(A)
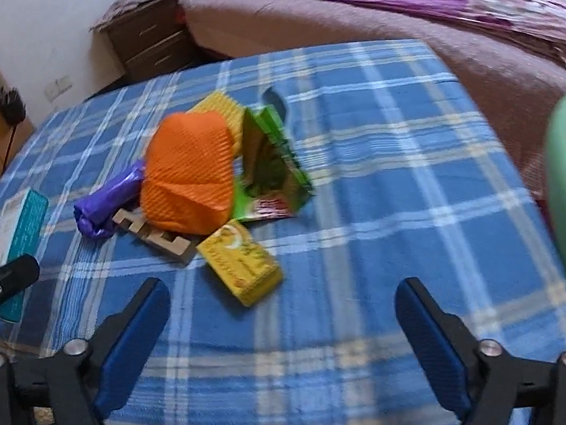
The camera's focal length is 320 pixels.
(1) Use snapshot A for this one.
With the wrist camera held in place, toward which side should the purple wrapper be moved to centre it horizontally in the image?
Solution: Right.
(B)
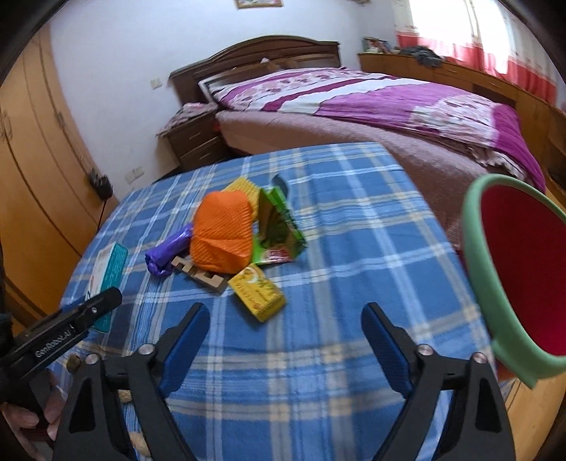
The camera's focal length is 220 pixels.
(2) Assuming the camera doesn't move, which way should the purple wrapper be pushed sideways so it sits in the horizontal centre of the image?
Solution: Right.
